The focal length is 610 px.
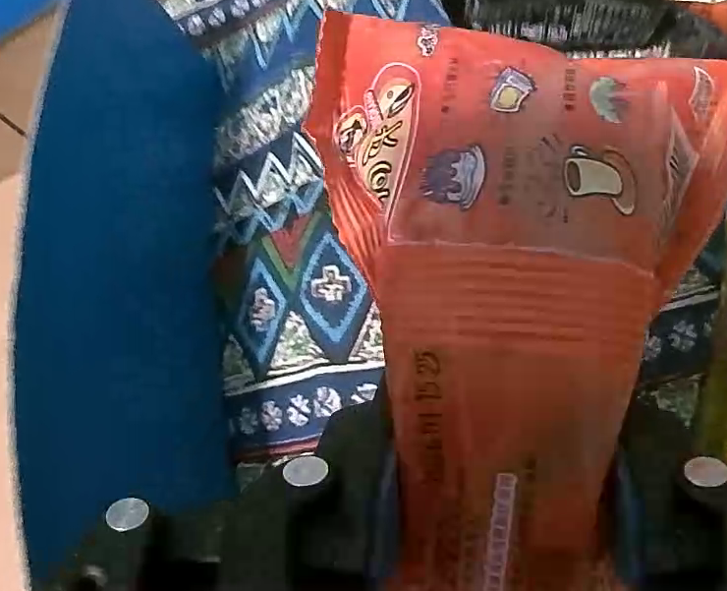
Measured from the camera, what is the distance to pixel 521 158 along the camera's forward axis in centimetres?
9.1

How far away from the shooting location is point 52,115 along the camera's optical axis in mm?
165

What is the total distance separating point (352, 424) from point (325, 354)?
116 millimetres

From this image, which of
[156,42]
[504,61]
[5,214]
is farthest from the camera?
[5,214]

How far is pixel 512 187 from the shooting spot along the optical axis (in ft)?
0.296

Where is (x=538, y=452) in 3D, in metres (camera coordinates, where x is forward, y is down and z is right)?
(0.084, 0.024, 0.025)

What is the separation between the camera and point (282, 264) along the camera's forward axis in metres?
0.232

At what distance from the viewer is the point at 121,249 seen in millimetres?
193

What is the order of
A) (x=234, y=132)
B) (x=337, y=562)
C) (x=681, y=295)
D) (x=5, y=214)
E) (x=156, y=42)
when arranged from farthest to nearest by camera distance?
(x=5, y=214)
(x=234, y=132)
(x=156, y=42)
(x=681, y=295)
(x=337, y=562)

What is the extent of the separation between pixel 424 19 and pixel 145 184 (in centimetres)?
14.0

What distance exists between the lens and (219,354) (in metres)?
0.244

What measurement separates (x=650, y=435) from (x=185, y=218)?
0.658 feet

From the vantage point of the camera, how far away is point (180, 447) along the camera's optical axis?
200 mm

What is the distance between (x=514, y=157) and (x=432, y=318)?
1.13 inches

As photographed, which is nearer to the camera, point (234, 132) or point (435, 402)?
point (435, 402)

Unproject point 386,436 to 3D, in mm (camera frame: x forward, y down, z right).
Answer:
(92, 22, 3)

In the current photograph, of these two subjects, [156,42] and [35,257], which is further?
[156,42]

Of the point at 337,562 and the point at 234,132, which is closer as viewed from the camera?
the point at 337,562

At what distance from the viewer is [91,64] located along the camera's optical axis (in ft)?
0.614

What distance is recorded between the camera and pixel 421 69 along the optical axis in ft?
0.346

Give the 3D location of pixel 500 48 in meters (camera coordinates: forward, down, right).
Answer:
(0.101, -0.045, 0.024)

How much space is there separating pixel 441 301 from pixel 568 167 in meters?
0.029

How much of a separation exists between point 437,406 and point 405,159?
4.1cm
